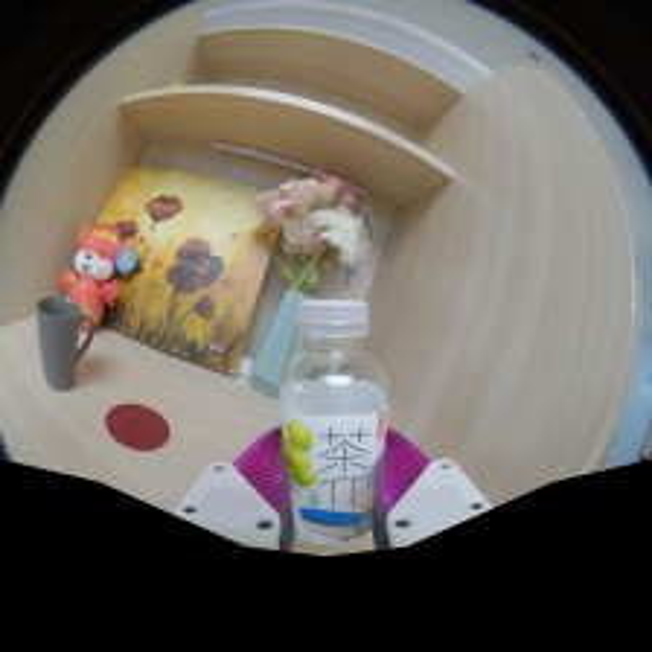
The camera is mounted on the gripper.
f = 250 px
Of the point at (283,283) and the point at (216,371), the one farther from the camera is the point at (283,283).
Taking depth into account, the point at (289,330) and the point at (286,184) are 10.1 inches apart.
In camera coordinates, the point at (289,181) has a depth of 15.3 inches.
